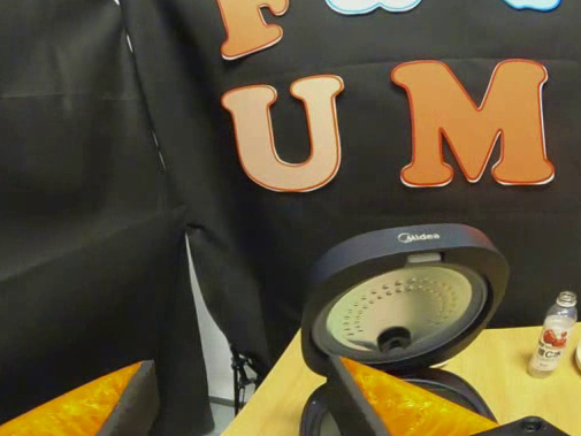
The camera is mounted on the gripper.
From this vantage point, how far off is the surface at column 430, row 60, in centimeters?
75.6 centimeters
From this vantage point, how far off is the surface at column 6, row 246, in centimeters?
55.0 centimeters
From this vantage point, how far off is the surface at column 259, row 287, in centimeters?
126.5 centimeters
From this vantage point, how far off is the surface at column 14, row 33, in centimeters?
56.6 centimeters
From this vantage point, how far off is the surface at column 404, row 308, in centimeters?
41.5 centimeters
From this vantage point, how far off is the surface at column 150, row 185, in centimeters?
104.7 centimeters
